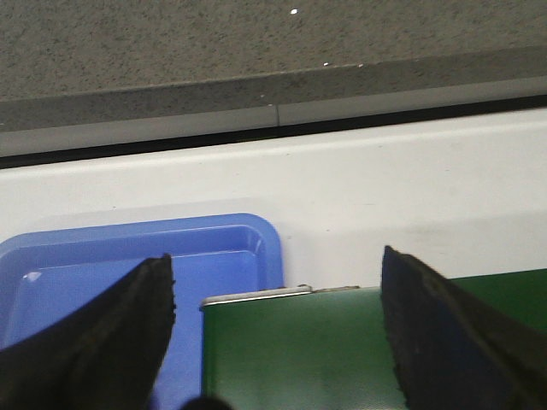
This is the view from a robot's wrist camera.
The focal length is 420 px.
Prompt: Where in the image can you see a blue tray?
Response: (214, 248)

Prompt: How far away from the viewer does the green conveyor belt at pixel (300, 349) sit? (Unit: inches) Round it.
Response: 11

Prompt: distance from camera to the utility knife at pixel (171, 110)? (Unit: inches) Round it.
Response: can't see any utility knife

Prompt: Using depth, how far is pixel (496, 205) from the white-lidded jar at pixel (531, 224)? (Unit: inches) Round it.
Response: not in frame

